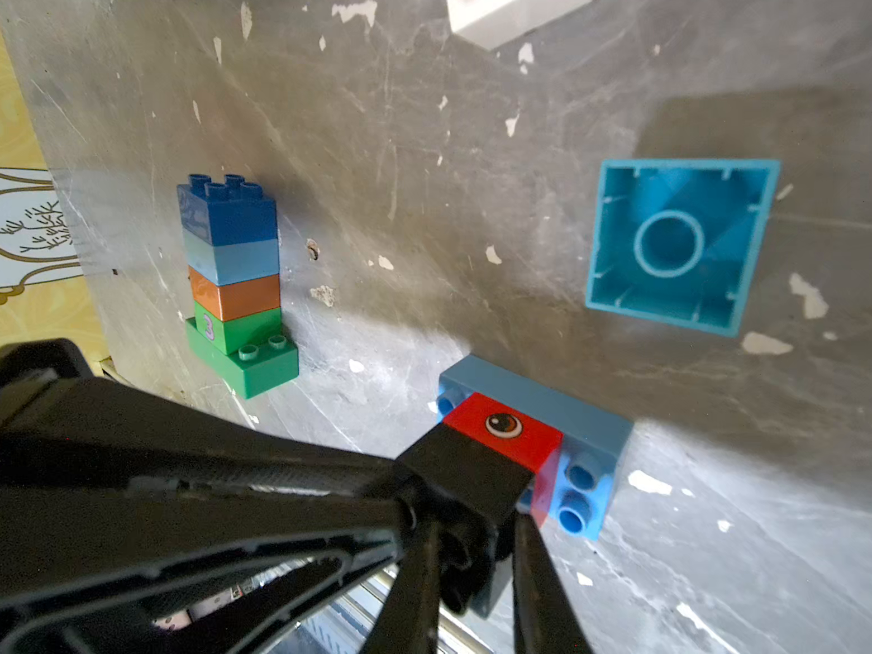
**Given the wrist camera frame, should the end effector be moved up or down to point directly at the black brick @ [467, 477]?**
up

